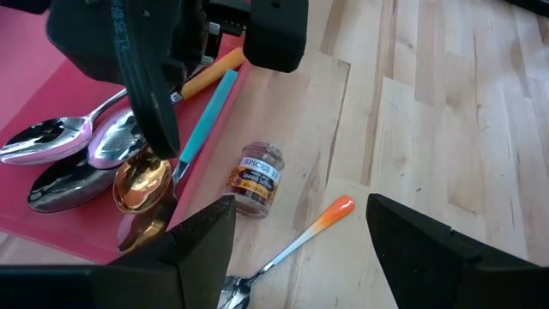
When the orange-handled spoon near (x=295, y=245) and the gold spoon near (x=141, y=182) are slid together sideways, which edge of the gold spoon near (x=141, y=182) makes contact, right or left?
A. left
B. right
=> B
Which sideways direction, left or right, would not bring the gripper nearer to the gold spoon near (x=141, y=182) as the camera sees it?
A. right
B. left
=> A
